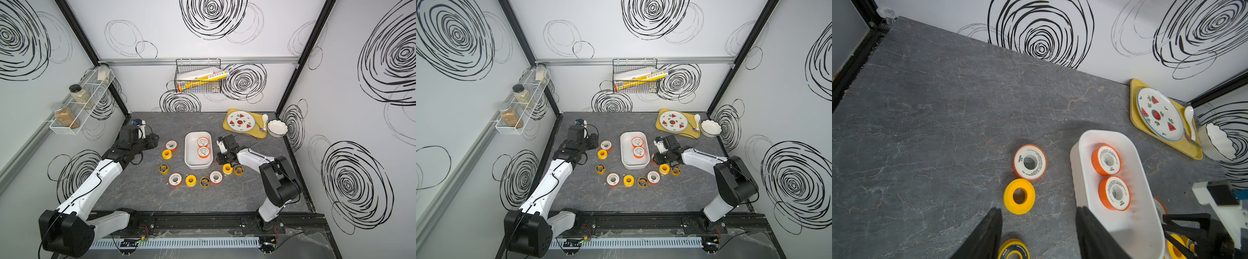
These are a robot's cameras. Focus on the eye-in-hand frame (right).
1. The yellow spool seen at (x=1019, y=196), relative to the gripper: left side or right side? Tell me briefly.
Left.
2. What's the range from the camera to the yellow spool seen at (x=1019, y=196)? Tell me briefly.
Depth: 29.1 cm.
